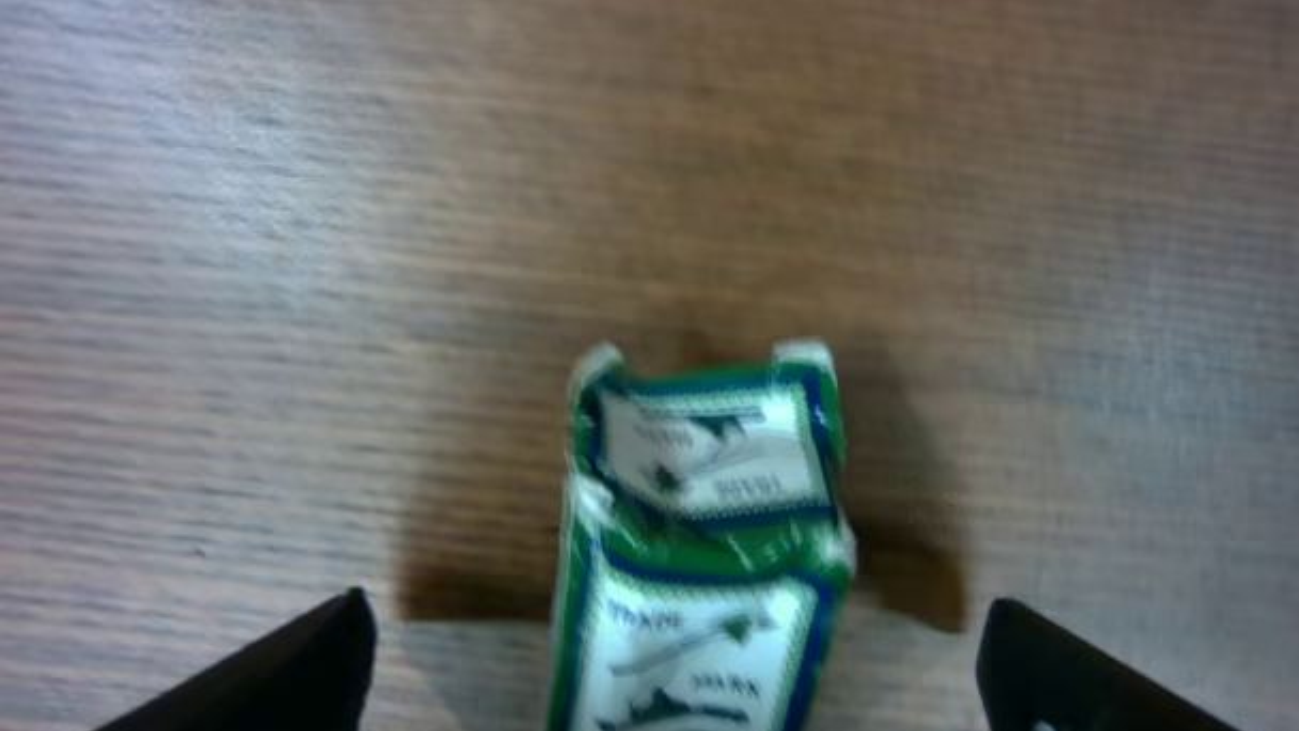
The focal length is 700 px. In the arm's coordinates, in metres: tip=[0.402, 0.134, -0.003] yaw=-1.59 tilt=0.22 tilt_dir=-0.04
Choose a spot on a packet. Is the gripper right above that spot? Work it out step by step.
Packet: at (706, 531)
Going straight down, the gripper lands at: (675, 630)
Offset right in the image ≈ 0.004 m
Offset up in the image ≈ 0.021 m
Image right, in the arm's axes = (cos(yaw), sin(yaw)) = (cos(-1.59), sin(-1.59)) = (-0.019, -1.000)
Image up, in the arm's axes = (-sin(yaw), cos(yaw)) = (1.000, -0.019)
Move = offset right × image right + offset up × image up = 0.004 × (-0.019, -1.000) + 0.021 × (1.000, -0.019) = (0.021, -0.004) m
Goal = tip + move = (0.402, 0.134) + (0.021, -0.004) = (0.423, 0.130) m
Distance to move = √(0.021² + (-0.004)²) = 0.021 m
Lined up (within 0.02 m)? 0.021 ≥ 0.02, so no
